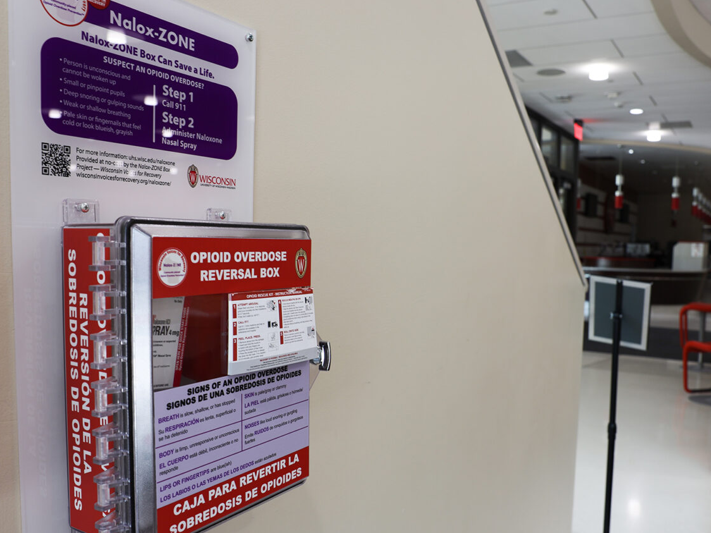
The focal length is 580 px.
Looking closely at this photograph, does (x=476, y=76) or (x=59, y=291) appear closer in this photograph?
(x=59, y=291)

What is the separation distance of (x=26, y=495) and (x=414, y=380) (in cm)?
64

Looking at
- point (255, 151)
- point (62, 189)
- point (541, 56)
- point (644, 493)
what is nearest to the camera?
point (62, 189)

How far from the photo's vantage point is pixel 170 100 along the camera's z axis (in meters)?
0.59

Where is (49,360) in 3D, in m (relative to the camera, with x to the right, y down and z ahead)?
(-0.26, 0.08, 0.52)

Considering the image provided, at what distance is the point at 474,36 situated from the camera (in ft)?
3.77

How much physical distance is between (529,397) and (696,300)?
13877 millimetres

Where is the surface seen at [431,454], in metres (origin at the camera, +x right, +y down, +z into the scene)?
(0.14, 0.36, 1.09)

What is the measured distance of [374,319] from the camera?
910mm

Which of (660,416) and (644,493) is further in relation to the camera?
(660,416)

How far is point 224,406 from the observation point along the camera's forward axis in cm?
56

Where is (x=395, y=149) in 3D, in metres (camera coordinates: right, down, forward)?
(0.07, -0.19, 0.94)

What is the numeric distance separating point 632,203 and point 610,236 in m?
2.83

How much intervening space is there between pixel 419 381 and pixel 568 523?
4.09 ft

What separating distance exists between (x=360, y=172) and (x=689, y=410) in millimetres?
4809

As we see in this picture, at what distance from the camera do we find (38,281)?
0.51 metres

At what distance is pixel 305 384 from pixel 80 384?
222 mm

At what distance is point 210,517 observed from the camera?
55cm

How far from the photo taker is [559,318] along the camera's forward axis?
171cm

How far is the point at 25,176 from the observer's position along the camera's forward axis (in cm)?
50

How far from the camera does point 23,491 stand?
515mm

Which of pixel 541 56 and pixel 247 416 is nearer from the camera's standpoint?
pixel 247 416

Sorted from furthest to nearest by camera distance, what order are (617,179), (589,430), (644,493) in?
(617,179)
(589,430)
(644,493)
